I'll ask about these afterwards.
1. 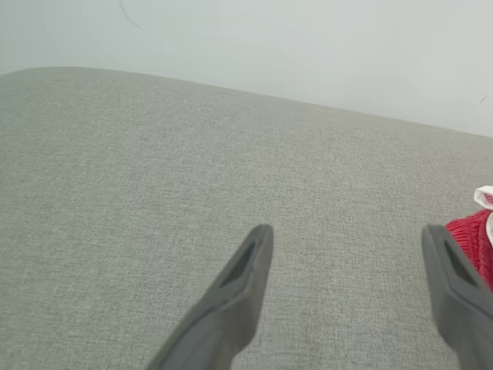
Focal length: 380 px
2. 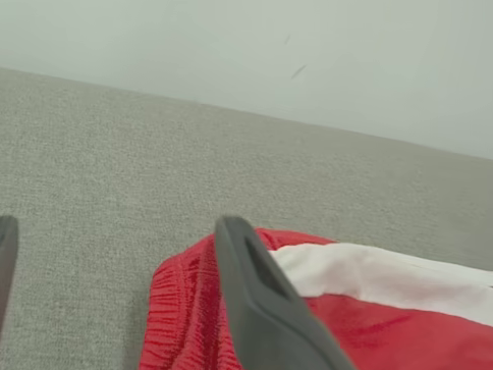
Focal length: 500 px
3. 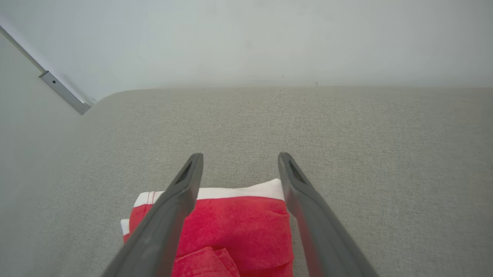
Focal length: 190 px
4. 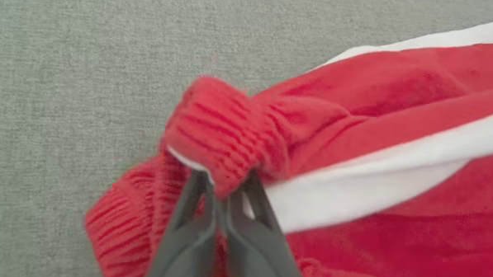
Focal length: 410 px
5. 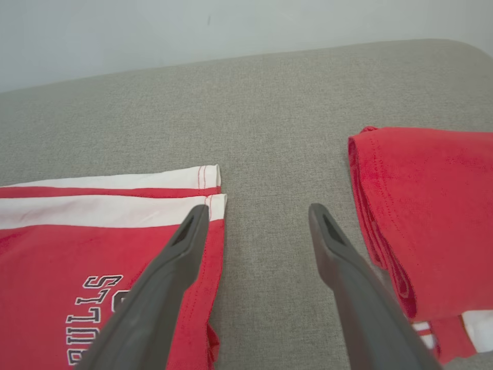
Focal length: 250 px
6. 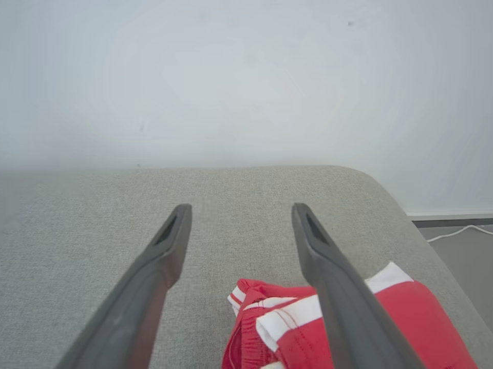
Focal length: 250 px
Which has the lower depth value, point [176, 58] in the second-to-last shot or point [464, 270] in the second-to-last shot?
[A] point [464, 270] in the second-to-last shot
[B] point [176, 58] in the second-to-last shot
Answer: [A]
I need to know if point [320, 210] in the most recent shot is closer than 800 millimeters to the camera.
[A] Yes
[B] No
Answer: [A]
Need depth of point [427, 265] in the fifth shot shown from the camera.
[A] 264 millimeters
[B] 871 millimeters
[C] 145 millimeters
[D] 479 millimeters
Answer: [C]
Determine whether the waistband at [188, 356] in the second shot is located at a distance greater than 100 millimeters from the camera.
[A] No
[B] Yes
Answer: [B]
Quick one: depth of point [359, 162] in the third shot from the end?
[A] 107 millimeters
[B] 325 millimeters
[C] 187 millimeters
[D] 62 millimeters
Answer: [A]
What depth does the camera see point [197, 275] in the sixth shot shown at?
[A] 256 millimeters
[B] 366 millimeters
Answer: [A]
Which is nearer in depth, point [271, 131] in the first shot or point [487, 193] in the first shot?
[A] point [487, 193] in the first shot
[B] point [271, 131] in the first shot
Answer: [A]
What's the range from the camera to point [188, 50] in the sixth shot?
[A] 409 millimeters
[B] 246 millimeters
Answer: [A]
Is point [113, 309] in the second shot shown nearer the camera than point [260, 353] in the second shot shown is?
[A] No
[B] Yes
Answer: [A]
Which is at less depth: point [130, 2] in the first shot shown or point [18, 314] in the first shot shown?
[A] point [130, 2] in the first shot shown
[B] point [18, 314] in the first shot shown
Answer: [B]
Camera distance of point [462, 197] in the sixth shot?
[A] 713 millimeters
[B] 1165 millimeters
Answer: [A]
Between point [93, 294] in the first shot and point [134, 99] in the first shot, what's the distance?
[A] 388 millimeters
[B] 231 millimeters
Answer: [B]
